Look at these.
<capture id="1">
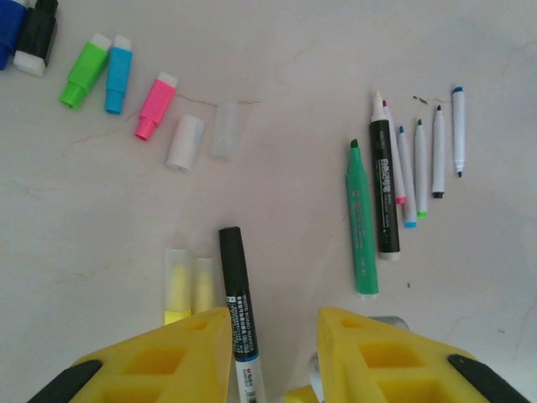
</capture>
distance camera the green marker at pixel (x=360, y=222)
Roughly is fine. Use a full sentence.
The green marker at pixel (x=360, y=222) lies at roughly 25 cm from the camera.
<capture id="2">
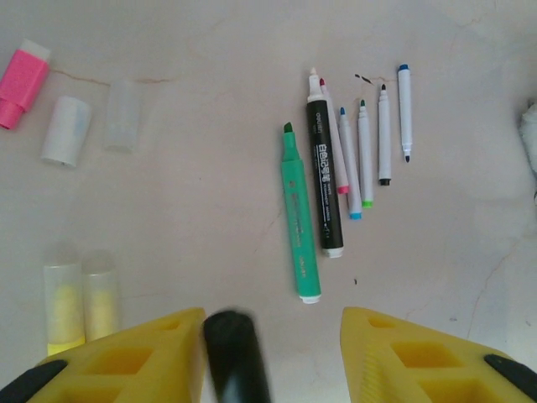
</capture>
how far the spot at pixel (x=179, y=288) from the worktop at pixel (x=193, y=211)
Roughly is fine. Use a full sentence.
The Euclidean distance from the spot at pixel (x=179, y=288) to the worktop at pixel (x=193, y=211) measures 5 cm.
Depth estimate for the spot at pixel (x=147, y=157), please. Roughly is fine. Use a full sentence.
The estimated depth of the spot at pixel (x=147, y=157) from the camera is 18 cm.
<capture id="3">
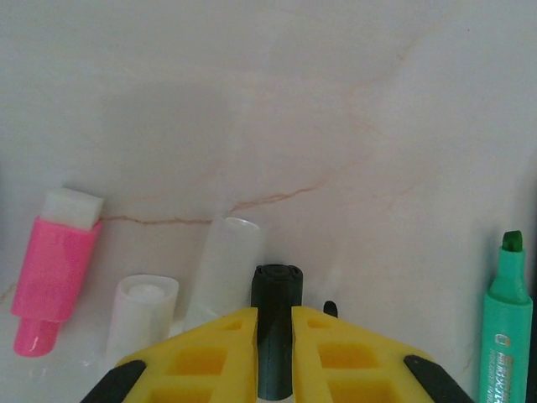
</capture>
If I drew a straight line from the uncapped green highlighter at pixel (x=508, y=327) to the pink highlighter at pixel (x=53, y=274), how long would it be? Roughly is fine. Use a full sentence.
The pink highlighter at pixel (x=53, y=274) lies at a distance from the uncapped green highlighter at pixel (x=508, y=327) of about 15 cm.
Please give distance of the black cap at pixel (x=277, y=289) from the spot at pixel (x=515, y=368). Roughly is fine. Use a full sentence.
The distance separating the black cap at pixel (x=277, y=289) and the spot at pixel (x=515, y=368) is roughly 11 cm.
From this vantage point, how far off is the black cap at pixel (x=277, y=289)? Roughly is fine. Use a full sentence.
The distance between the lens and the black cap at pixel (x=277, y=289) is 9 cm.
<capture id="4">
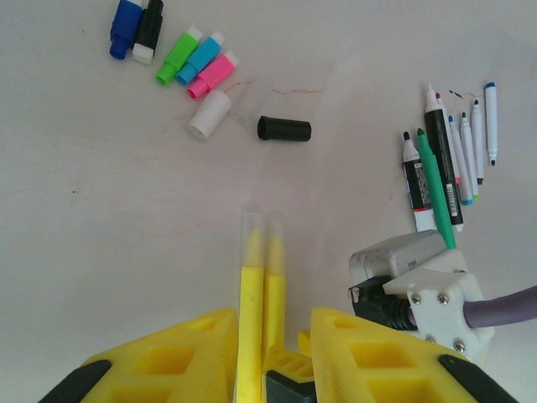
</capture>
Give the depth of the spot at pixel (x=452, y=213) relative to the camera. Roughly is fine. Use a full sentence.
The distance from the camera to the spot at pixel (x=452, y=213) comes out to 30 cm.
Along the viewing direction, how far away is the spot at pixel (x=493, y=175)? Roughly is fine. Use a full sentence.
Relative to the camera, the spot at pixel (x=493, y=175) sits at a depth of 35 cm.
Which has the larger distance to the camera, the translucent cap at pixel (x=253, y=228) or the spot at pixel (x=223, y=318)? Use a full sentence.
Of the translucent cap at pixel (x=253, y=228) and the spot at pixel (x=223, y=318), the more remote from the camera is the translucent cap at pixel (x=253, y=228).
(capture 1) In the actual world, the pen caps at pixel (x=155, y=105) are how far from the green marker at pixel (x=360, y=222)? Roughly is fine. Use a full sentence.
The estimated distance from the green marker at pixel (x=360, y=222) to the pen caps at pixel (x=155, y=105) is 17 cm.
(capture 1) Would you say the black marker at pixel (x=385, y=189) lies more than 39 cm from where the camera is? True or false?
False.
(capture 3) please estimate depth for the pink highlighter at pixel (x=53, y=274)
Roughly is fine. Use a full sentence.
The distance from the camera to the pink highlighter at pixel (x=53, y=274) is 8 cm.
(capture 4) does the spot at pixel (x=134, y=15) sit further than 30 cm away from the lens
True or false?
False.
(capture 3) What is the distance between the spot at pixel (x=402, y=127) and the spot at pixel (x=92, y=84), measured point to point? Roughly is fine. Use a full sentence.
The real-world distance between the spot at pixel (x=402, y=127) and the spot at pixel (x=92, y=84) is approximately 9 cm.
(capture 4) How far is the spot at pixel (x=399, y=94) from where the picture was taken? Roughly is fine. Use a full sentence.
The camera is separated from the spot at pixel (x=399, y=94) by 30 cm.
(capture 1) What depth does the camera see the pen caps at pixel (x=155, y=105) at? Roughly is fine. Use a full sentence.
The pen caps at pixel (x=155, y=105) sit 19 cm from the camera.
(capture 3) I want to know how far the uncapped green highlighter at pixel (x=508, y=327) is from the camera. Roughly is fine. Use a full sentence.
Relative to the camera, the uncapped green highlighter at pixel (x=508, y=327) sits at a depth of 12 cm.
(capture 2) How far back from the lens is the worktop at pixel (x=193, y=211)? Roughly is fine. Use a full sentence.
The worktop at pixel (x=193, y=211) sits 20 cm from the camera.
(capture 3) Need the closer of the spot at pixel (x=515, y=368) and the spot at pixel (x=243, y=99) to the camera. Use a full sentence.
Of the spot at pixel (x=515, y=368) and the spot at pixel (x=243, y=99), the shallower in depth is the spot at pixel (x=243, y=99).
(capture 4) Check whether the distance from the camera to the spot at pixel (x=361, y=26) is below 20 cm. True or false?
False.
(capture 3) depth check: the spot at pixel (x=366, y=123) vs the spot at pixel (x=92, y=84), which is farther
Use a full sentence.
Looking at the spot at pixel (x=366, y=123) and the spot at pixel (x=92, y=84), the one further back is the spot at pixel (x=366, y=123).
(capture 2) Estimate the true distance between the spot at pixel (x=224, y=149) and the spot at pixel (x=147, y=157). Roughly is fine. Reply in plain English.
Straight-line distance, the spot at pixel (x=224, y=149) to the spot at pixel (x=147, y=157): 5 cm.
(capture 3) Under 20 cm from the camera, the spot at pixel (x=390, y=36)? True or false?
True.
